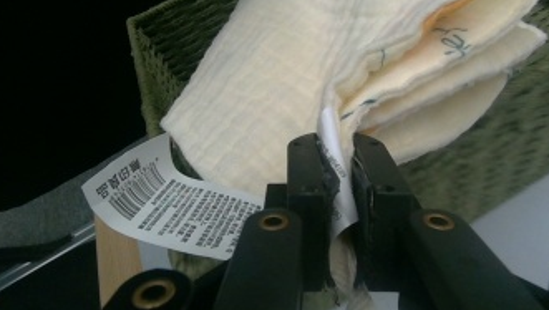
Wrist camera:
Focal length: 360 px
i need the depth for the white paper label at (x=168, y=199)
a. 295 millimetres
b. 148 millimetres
b.
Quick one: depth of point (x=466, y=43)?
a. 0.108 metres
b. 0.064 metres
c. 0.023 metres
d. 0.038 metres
a.
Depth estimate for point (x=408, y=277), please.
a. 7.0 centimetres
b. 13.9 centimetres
a.
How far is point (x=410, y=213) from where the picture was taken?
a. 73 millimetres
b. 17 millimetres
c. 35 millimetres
a.
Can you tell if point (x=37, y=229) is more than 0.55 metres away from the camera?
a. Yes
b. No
a.
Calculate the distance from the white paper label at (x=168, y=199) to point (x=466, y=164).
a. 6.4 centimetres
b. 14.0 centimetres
b.
